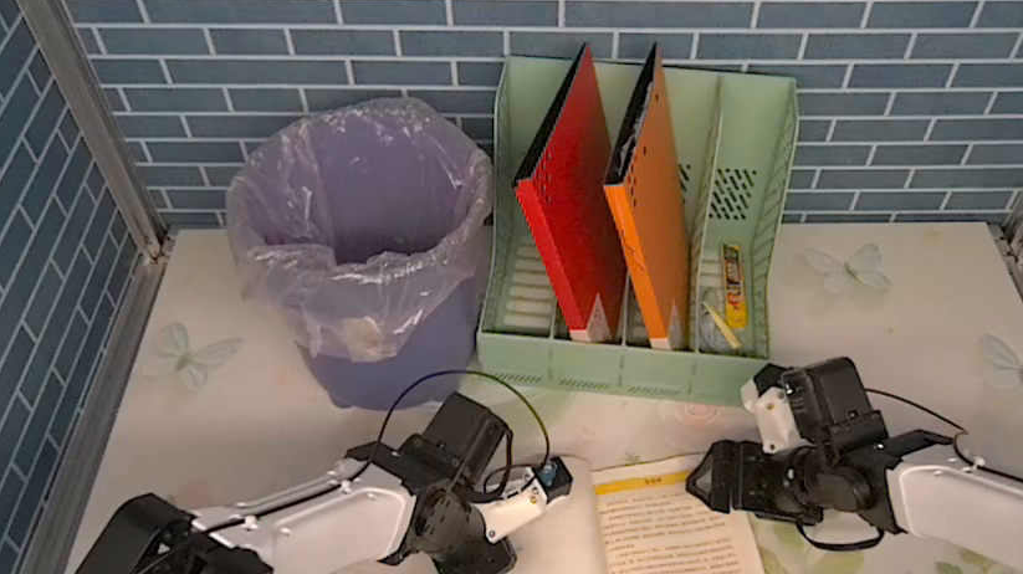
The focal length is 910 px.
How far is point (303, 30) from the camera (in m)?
1.034
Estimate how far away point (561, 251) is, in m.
0.916
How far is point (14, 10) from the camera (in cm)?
96.9
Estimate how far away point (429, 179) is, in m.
0.988
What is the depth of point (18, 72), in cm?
98.0
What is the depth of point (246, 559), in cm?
48.5
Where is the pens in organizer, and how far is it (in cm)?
(735, 314), 112.8 cm
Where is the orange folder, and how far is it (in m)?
(642, 179), 0.879 m
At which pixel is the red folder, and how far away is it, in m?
(569, 193), 0.873 m
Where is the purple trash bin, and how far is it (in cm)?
(359, 230), 104.0 cm
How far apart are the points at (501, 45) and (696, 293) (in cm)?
37.5
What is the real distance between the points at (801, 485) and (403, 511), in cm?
36.8
